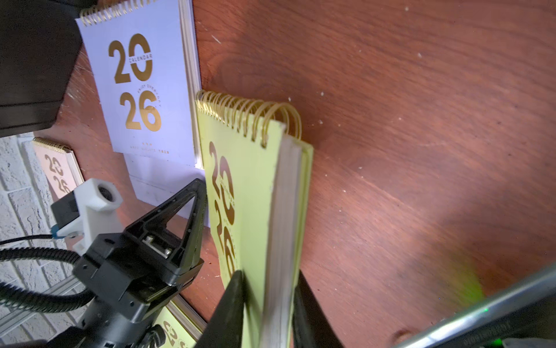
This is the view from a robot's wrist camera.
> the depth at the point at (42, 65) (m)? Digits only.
0.228
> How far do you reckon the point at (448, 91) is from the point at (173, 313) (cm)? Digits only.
42.0
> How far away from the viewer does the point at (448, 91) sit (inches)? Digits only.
4.0
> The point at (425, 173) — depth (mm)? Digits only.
117
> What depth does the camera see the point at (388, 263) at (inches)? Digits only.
5.8
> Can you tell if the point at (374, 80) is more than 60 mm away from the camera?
Yes
